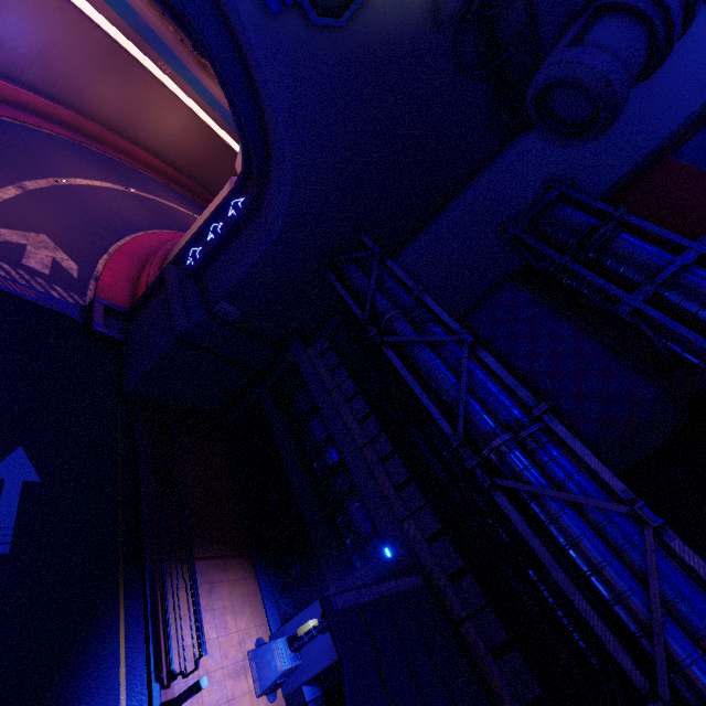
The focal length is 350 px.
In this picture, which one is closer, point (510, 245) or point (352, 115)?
point (352, 115)

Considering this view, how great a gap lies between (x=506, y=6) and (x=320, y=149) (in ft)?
21.9

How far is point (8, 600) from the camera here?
292 inches

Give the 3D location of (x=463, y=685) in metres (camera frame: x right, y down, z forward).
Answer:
(2.21, 6.64, 7.05)

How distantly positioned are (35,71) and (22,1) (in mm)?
4751

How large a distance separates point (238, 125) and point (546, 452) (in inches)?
605

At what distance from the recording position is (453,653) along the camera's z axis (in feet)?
24.8

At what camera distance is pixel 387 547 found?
7.68 meters

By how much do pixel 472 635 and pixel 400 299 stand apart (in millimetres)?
9581

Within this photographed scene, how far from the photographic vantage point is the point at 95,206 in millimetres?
22906

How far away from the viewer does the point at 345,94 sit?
1042 centimetres

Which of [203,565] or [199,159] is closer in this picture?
[203,565]

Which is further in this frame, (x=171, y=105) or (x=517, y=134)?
(x=171, y=105)

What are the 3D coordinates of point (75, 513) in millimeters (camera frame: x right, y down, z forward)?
(-7491, 4334, 9531)

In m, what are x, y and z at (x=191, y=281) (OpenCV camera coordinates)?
(-6.61, -2.91, 14.45)

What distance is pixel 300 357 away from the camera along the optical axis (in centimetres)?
1484

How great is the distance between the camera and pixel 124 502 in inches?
422

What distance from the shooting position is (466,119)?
41.3 ft

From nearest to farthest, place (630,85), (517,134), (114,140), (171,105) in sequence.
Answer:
(630,85) < (517,134) < (114,140) < (171,105)

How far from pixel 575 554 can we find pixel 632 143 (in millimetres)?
14861

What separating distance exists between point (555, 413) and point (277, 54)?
13.4 meters

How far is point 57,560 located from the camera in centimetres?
852

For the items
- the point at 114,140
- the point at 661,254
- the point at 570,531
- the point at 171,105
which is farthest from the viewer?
the point at 171,105
